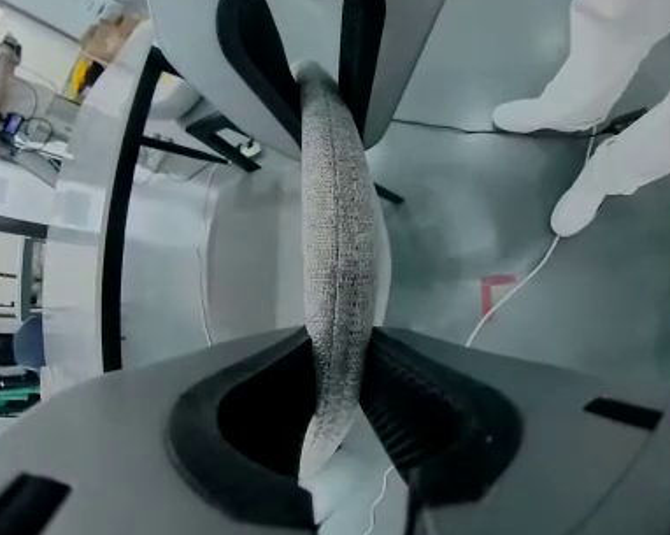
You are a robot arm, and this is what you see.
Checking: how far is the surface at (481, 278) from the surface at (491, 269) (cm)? 4.0 cm
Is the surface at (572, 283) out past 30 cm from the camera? yes
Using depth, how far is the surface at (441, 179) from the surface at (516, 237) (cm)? 29.2 cm
